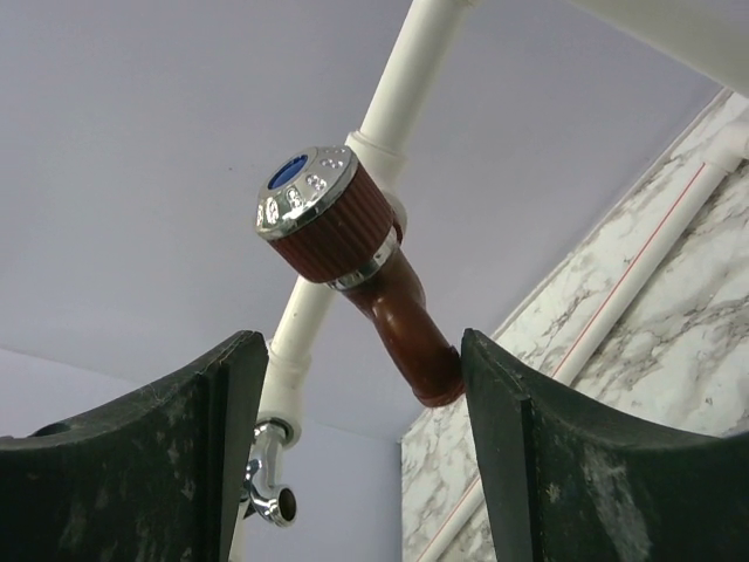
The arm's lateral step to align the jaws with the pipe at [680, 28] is 156 millimetres right.
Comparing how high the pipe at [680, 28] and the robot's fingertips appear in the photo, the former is higher.
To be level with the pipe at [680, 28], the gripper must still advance 159 millimetres.
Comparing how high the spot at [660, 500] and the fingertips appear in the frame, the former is lower.
